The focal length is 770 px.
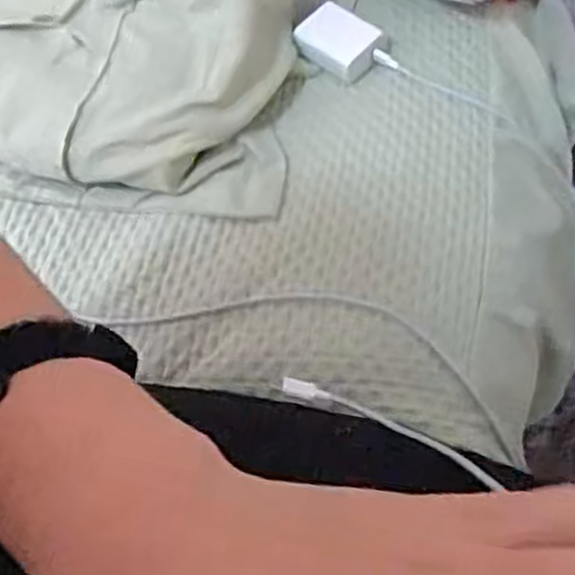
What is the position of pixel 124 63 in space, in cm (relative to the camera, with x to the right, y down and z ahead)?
(-12.4, -17.5, 61.2)

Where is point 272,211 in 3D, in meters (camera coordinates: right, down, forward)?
(-0.009, -0.058, 0.584)

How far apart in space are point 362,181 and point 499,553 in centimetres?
42.7

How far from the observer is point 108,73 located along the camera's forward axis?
605mm

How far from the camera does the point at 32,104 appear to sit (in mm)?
631

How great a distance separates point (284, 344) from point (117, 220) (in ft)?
0.538

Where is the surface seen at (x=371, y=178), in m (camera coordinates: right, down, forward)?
(0.064, -0.084, 0.587)

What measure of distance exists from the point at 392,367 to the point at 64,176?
286mm

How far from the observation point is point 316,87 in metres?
0.649

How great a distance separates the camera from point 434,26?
0.655 m

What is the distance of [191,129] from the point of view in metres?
0.598

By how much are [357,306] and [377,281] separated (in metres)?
0.026

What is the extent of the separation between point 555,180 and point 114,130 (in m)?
0.345

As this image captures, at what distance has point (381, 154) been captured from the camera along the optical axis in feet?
1.961

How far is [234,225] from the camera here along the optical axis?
581 millimetres

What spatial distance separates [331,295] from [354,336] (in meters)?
0.034

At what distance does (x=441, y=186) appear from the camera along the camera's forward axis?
575mm

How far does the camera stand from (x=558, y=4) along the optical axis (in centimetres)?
63.6

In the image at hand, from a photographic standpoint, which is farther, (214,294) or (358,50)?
(358,50)
